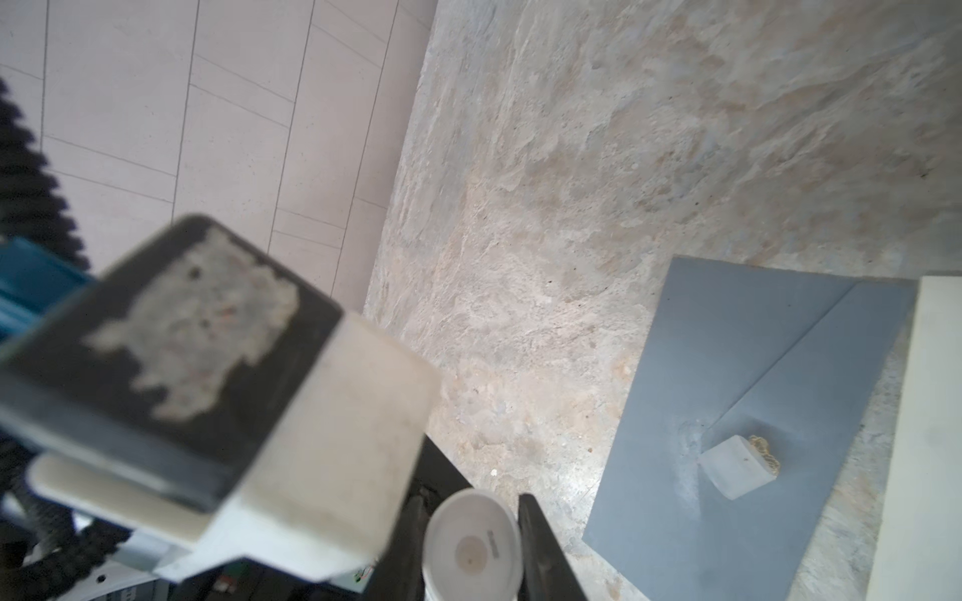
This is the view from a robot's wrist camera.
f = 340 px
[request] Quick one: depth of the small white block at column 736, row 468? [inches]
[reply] Roughly 7.5 in from the viewpoint.
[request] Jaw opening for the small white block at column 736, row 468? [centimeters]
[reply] The small white block at column 736, row 468: about 3.0 cm.
